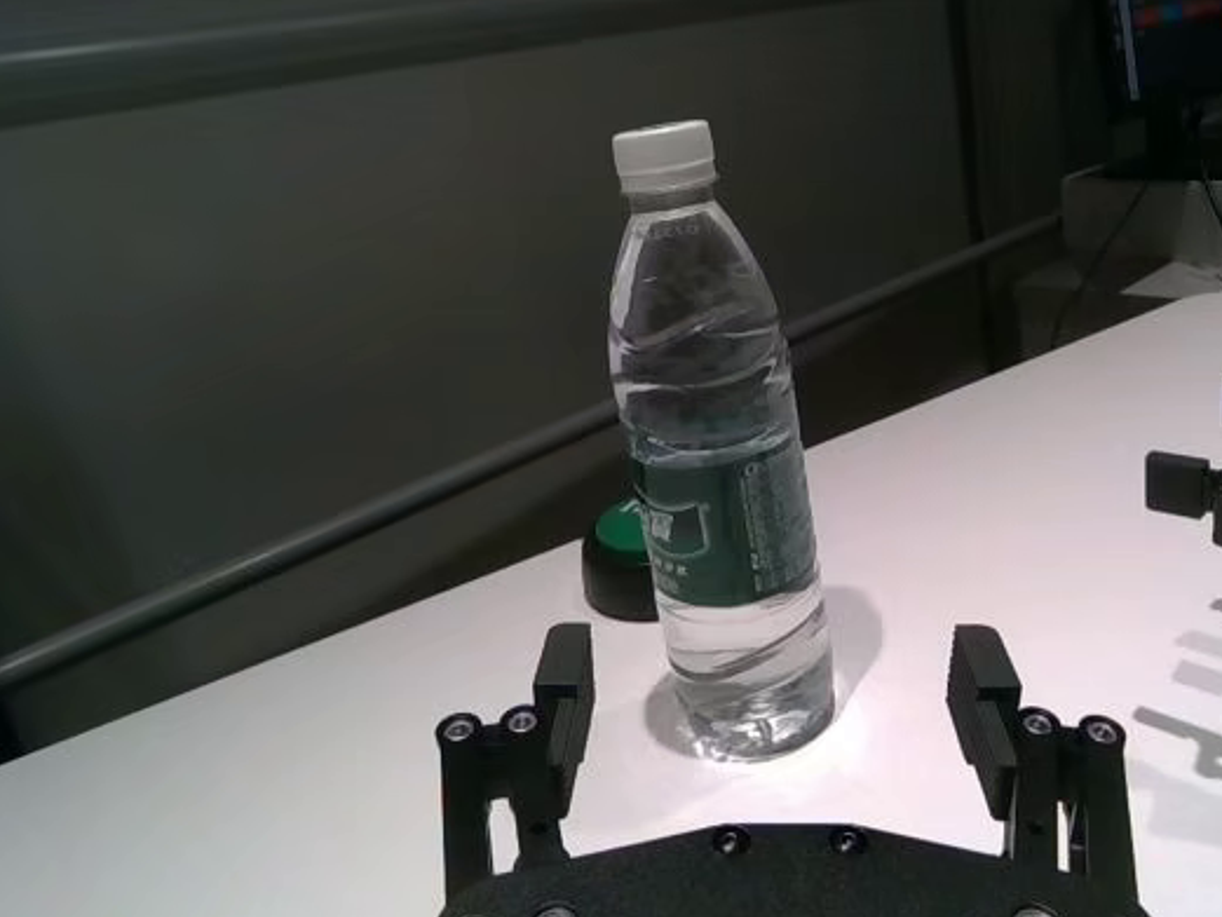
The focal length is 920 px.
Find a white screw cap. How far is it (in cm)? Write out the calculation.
Pixel: (662, 158)
Edge pixels: (618, 165), (712, 149)
Size in pixels = √((712 − 618)² + (165 − 149)²) = 95 px
Actual size ≈ 3.0 cm
Depth = focal length × actual size / size in pixels = 920 × 3.0 / 95 = 29.1 cm
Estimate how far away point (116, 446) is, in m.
0.774
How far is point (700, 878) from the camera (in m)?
0.103
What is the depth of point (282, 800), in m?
0.362
